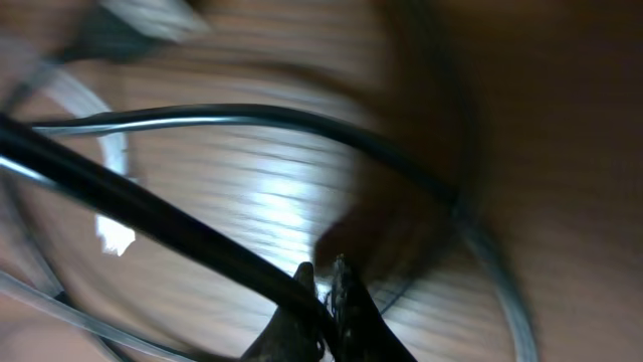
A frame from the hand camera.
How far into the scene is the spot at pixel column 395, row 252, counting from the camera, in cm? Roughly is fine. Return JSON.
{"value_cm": 9}
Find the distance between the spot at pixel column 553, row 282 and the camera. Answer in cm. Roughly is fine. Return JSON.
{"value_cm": 8}
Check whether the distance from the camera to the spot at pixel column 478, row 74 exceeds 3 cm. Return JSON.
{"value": true}
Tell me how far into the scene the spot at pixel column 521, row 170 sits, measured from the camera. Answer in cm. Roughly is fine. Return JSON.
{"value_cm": 8}
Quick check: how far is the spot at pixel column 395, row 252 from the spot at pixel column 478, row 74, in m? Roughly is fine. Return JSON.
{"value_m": 0.05}
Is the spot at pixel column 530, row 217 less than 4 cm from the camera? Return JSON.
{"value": false}
